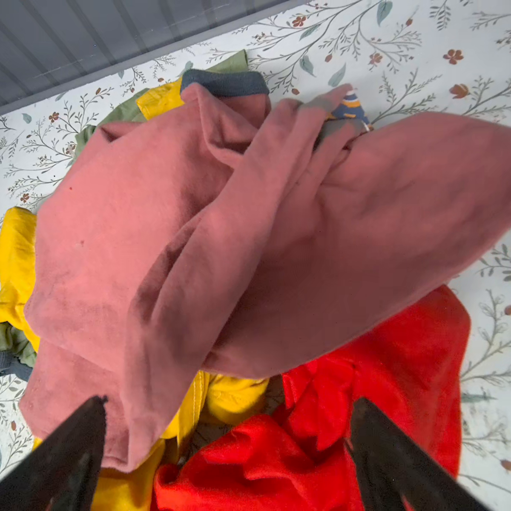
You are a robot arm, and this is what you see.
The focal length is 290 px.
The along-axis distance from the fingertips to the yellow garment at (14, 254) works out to 21.2 centimeters.
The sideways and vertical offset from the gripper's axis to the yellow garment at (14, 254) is 22.6 centimeters to the left and 5.5 centimeters down.
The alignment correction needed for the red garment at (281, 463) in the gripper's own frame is 3.4 centimeters to the right and 10.5 centimeters down.
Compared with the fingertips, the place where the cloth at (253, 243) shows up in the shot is higher.
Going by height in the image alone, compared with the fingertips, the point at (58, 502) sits lower.
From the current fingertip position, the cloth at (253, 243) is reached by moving 1.2 centimeters to the right, 3.1 centimeters up and 5.5 centimeters forward.
